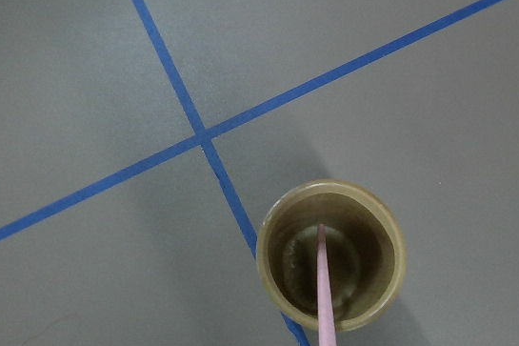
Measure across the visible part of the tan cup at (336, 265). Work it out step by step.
True size ≈ 8.2 cm
Edges: (297, 187), (365, 323)
Apparent size = sqrt((365 - 297)^2 + (323 - 187)^2) = 152 px
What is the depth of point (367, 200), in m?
0.25
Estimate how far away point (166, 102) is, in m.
0.39
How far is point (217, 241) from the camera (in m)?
0.36
